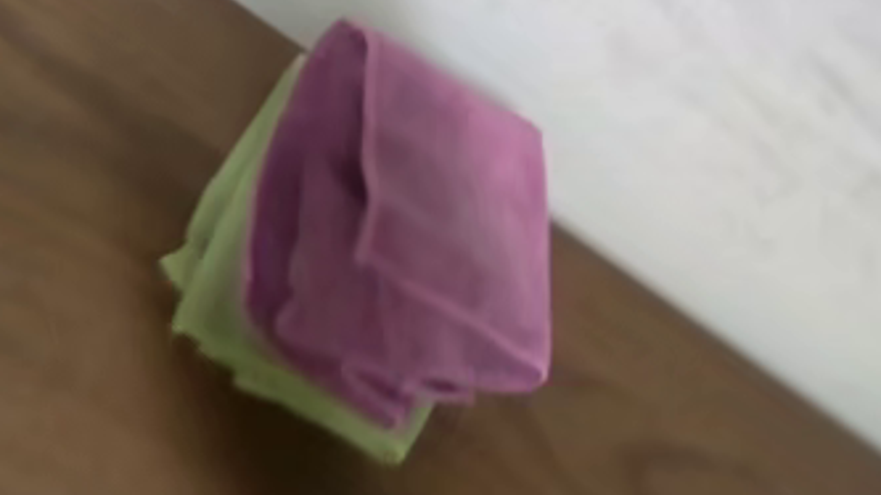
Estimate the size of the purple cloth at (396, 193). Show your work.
True size ≈ 16.0 cm
Edge pixels: (396, 43), (396, 422)
Apparent size = 422 - 43 = 379 px
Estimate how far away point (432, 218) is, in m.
0.337
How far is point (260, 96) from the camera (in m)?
0.416
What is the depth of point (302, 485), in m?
0.376
